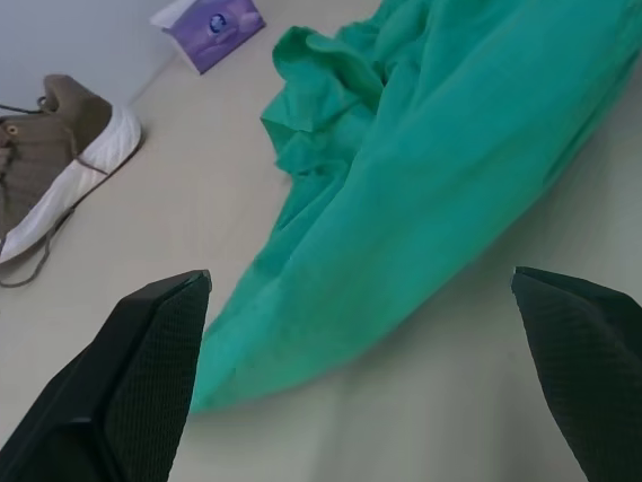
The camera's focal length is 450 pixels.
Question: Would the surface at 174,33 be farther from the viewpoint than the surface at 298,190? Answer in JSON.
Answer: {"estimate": true}

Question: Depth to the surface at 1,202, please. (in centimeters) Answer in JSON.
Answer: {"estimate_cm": 44.0}

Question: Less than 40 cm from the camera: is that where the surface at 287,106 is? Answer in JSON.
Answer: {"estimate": true}

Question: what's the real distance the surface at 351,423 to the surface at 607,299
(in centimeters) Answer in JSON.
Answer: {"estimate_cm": 13.8}

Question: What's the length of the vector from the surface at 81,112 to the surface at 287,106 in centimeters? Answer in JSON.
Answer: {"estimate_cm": 30.3}

